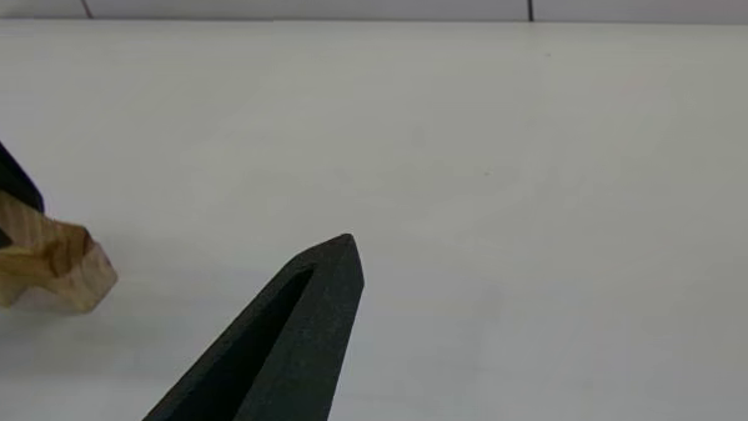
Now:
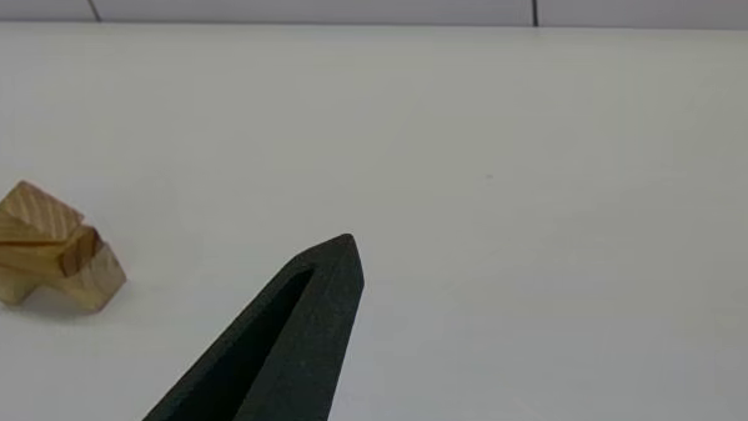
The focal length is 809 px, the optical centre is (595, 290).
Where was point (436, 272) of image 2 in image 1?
[432, 272]
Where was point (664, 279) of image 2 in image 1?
[662, 278]
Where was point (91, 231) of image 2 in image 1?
[81, 231]
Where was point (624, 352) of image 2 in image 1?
[622, 353]
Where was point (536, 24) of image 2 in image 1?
[532, 19]
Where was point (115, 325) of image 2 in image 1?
[107, 327]
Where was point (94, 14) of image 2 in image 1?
[85, 11]
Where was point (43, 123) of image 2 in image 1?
[33, 121]
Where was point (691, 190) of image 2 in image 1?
[688, 188]
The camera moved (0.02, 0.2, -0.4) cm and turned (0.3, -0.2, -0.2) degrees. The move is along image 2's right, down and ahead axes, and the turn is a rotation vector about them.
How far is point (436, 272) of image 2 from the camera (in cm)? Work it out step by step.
Same point in image 1: (432, 272)
Lens distortion: small
Without the rotation = (432, 272) rotated by (-0.3, 0.2, 0.2) degrees = (435, 276)
Disparity in y = 276 - 272 = 4 px, too small to triangulate
Depth by eye ≈ 46.2 cm
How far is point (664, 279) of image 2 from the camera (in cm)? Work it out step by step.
Same point in image 1: (662, 278)
Lens distortion: small
Without the rotation = (662, 278) rotated by (-0.3, 0.2, 0.2) degrees = (665, 282)
Disparity in y = 282 - 279 = 3 px, too small to triangulate
Depth by eye ≈ 45.8 cm
